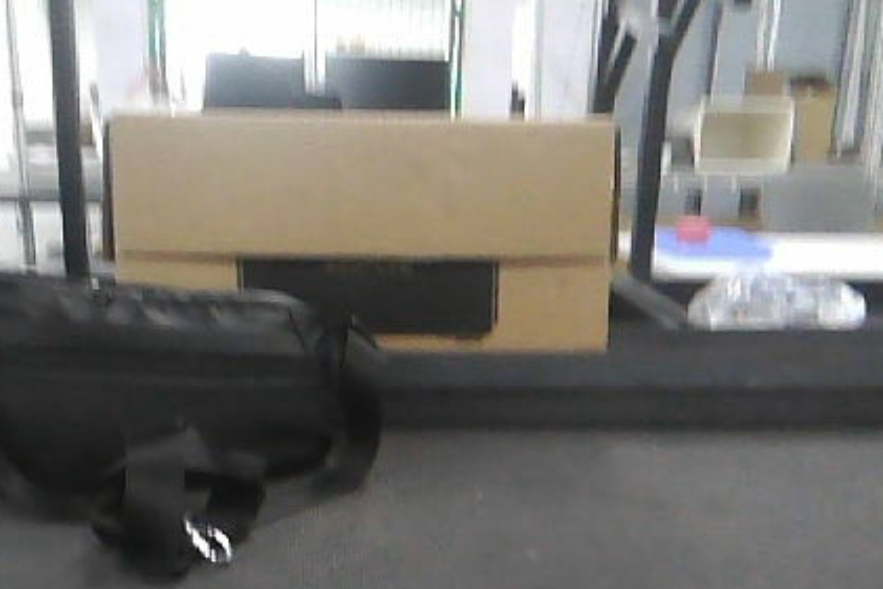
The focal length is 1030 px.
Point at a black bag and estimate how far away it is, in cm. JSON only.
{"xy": [133, 407], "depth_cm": 78.1}
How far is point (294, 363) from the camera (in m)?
0.815
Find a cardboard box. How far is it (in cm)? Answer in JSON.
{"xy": [479, 223], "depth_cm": 92.3}
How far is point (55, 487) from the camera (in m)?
0.794
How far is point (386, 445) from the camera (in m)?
0.914
